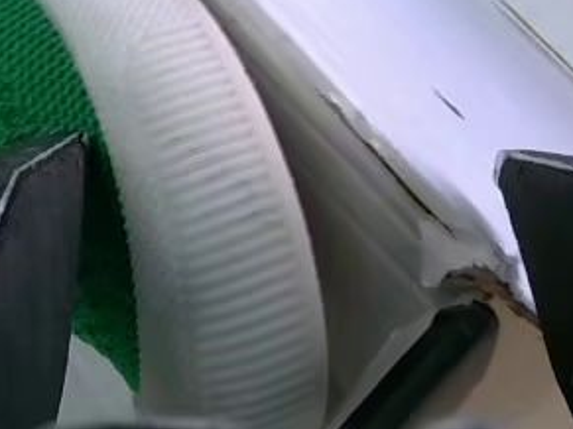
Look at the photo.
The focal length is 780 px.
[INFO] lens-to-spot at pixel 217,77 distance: 9.9 cm.
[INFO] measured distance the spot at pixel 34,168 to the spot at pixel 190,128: 2.4 cm.
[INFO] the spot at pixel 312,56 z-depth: 10.4 cm.
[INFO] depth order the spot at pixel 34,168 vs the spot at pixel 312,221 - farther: The spot at pixel 312,221.
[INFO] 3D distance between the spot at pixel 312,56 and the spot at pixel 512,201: 3.2 cm.
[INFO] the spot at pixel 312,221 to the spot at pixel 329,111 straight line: 1.6 cm.
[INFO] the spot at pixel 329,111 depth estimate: 10.3 cm.
